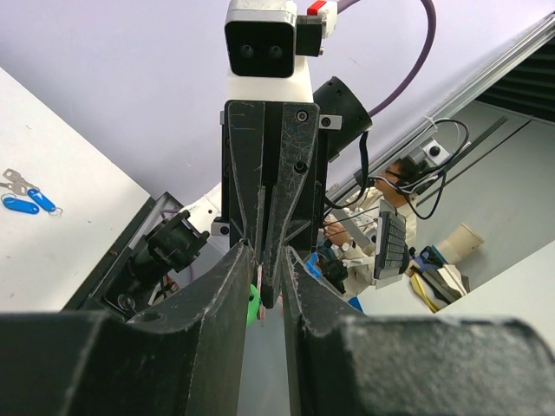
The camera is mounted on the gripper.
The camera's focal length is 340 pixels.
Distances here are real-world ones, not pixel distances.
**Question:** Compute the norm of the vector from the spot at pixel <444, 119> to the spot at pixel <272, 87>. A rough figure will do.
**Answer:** 67cm.

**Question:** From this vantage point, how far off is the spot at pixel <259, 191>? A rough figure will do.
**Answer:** 19cm.

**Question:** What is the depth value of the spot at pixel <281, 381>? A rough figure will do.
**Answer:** 74cm.

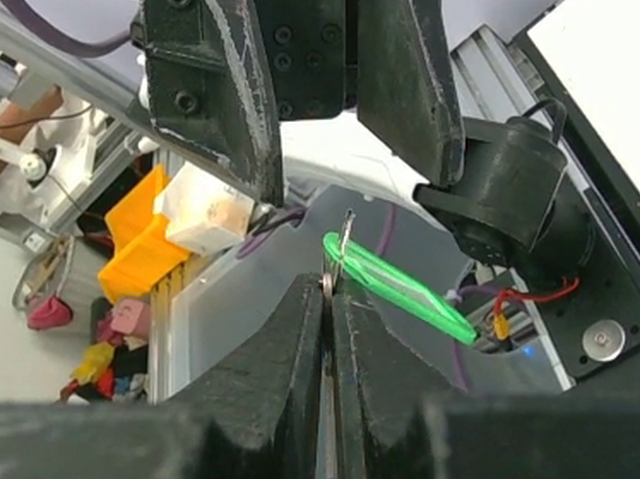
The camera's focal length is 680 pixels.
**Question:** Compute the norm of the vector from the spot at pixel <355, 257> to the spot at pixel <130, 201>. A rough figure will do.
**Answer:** 86cm.

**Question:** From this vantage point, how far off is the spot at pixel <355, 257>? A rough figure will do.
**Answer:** 15cm.

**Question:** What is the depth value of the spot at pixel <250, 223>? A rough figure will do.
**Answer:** 84cm.

